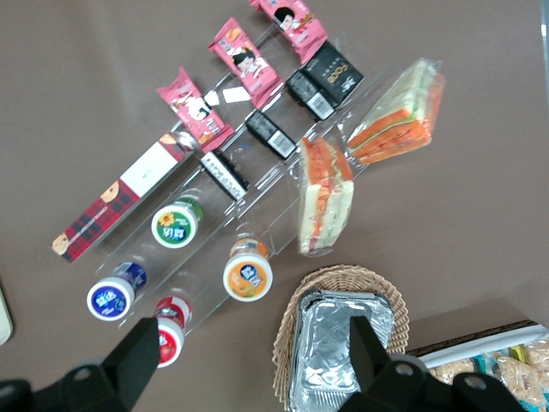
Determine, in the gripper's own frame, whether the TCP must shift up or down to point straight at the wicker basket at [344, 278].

Shift down.

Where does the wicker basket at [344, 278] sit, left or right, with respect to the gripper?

I'd say right.

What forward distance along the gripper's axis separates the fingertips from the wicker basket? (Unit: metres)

0.406 m or so.

